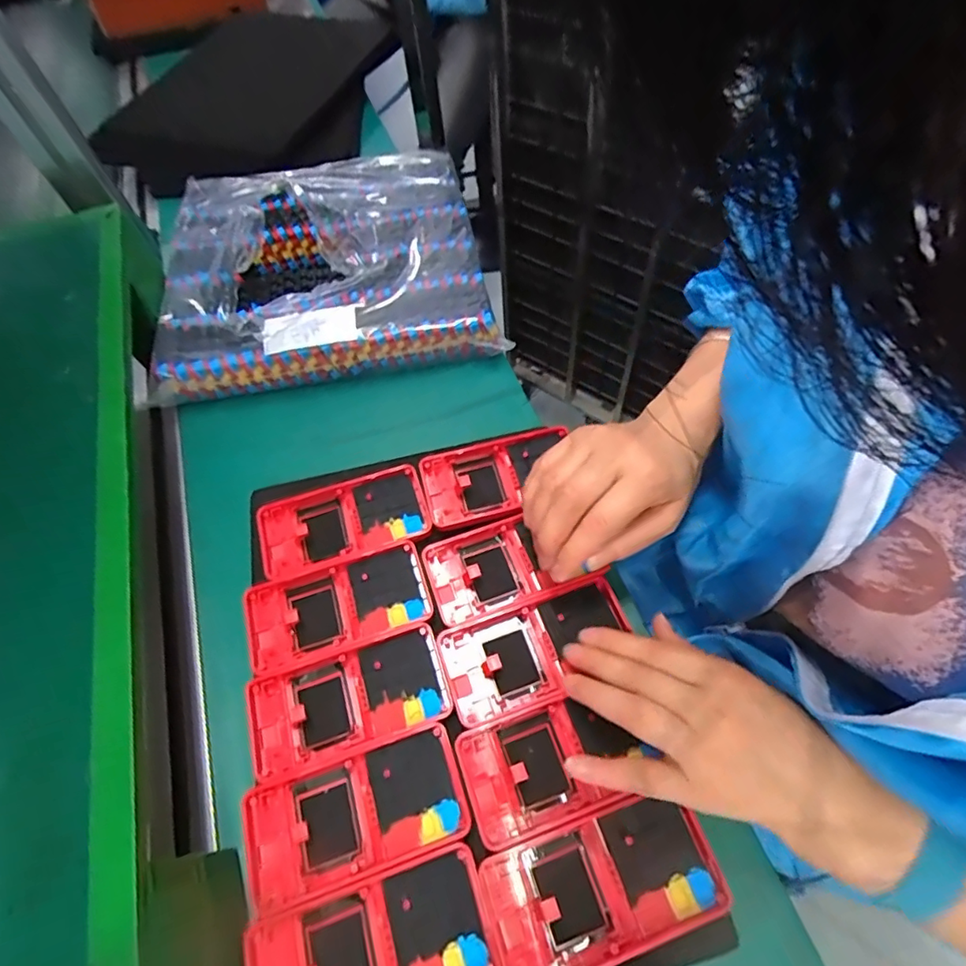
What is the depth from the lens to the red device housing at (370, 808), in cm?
30.7
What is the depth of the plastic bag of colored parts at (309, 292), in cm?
52.3
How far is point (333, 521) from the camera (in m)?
0.395
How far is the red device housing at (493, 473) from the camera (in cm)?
42.0
